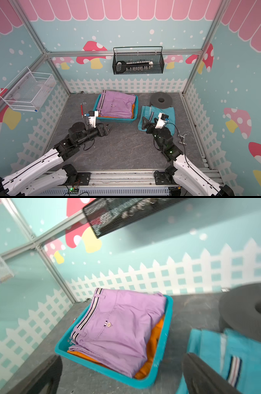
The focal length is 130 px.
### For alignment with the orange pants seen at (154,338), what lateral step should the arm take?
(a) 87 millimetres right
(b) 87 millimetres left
a

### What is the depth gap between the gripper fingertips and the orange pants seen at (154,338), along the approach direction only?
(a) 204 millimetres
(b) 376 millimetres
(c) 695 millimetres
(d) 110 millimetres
a

